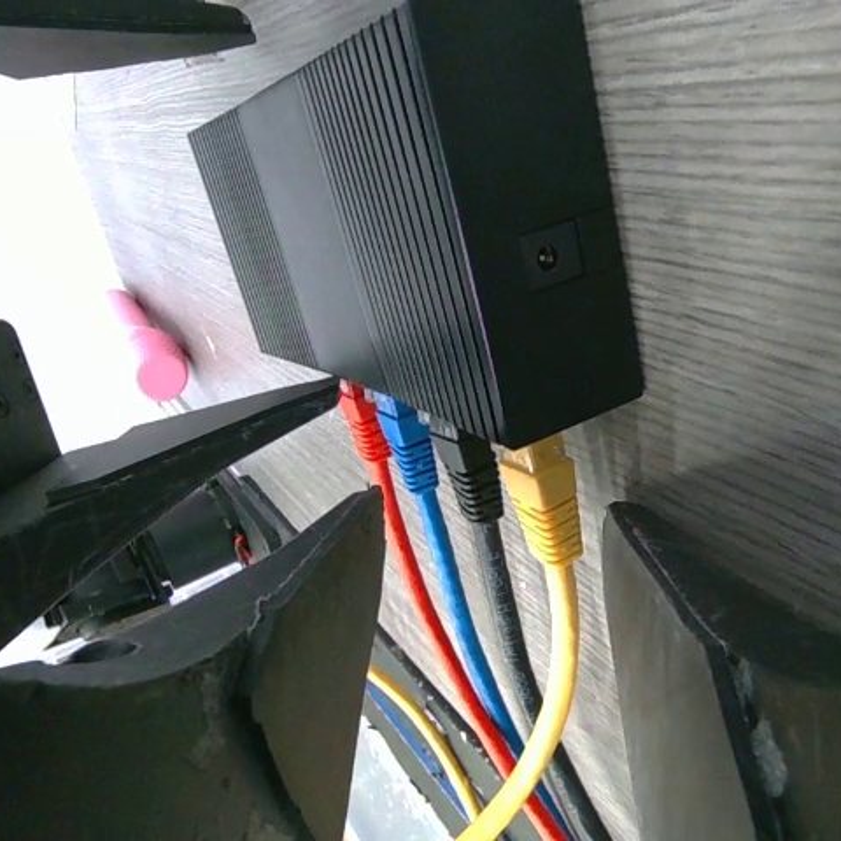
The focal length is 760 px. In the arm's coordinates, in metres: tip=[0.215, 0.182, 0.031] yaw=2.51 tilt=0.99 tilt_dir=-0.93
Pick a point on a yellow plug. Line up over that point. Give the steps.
Yellow plug: at (551, 515)
Spot straight below the gripper: (511, 497)
Gap right in the picture ≈ 0.012 m
Gap up in the picture ≈ 0.004 m
Picture right, in the arm's axes = (cos(yaw), sin(yaw)) = (cos(2.51), sin(2.51)) = (-0.807, 0.590)
Picture up, in the arm's axes = (-sin(yaw), cos(yaw)) = (-0.590, -0.807)
Move = gap right · picture right + gap up · picture up = 0.012 · (-0.807, 0.590) + 0.004 · (-0.590, -0.807) = (-0.012, 0.004) m
Goal = tip + move = (0.215, 0.182) + (-0.012, 0.004) = (0.203, 0.186) m
Length of the move = √((-0.012)² + 0.004²) = 0.013 m
Lined up before moving (within 0.02 m)? 0.013 < 0.02, so yes
